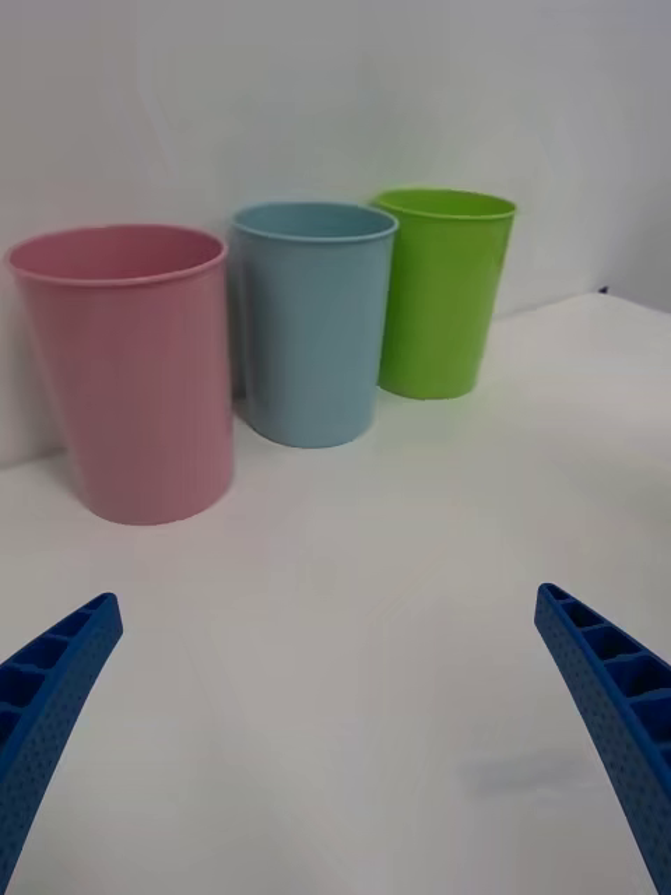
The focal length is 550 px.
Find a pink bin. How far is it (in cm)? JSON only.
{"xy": [132, 371], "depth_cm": 40.6}
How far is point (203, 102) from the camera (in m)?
0.50
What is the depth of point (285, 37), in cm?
51.5
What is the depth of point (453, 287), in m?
0.62
